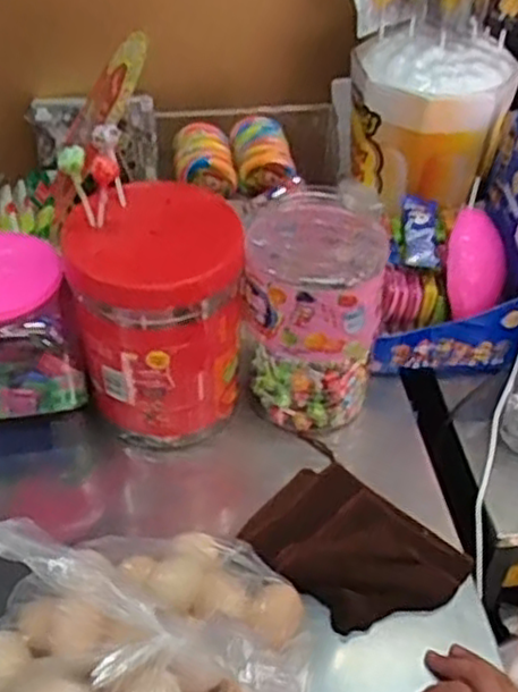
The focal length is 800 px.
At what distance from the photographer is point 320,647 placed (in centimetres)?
60.7

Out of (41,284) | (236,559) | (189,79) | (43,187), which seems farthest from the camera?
(189,79)

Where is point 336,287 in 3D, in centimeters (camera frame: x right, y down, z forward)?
(6.3, -4.7, 65.6)

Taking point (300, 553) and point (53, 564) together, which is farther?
point (300, 553)

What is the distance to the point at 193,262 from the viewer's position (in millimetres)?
676

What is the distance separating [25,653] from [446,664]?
310 mm

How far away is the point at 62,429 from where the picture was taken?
77.2cm

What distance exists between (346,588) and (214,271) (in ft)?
0.932

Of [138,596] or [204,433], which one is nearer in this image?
[138,596]

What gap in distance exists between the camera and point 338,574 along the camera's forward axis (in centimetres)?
63.6

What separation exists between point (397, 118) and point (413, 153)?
0.041 meters

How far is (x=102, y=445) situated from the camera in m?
0.779

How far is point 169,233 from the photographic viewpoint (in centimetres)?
68.1

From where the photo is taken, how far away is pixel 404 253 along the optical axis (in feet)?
2.687

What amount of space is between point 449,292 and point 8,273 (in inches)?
16.45

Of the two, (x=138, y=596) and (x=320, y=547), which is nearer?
(x=138, y=596)

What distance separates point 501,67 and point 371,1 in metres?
0.148

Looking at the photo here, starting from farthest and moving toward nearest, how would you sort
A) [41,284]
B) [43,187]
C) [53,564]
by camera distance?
[43,187], [41,284], [53,564]

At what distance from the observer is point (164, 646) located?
51.8cm

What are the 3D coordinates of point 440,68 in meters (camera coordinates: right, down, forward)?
(0.179, -0.272, 0.800)

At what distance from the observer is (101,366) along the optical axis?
71.3cm

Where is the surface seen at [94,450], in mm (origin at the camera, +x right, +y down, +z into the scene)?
(-161, 103, 779)

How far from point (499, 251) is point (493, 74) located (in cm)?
17.8
